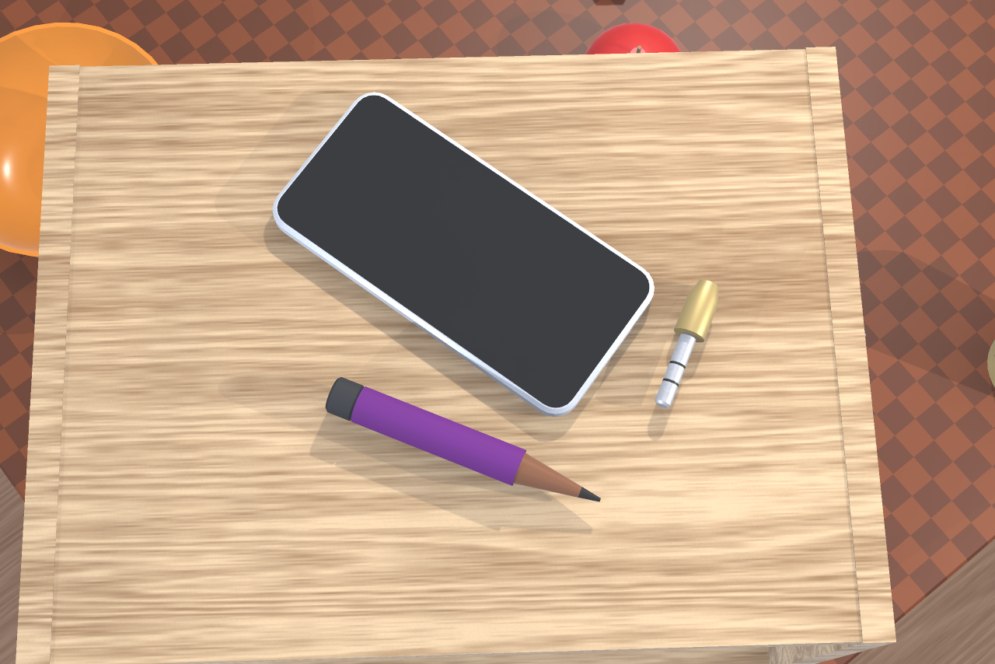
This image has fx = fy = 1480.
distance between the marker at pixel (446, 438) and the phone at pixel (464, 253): 75 mm
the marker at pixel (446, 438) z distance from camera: 551 mm
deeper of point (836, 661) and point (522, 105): Point (836, 661)
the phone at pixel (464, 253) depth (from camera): 578 mm
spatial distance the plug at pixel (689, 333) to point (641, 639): 117 mm
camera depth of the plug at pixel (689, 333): 569 mm
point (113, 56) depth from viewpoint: 992 mm
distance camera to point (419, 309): 571 mm
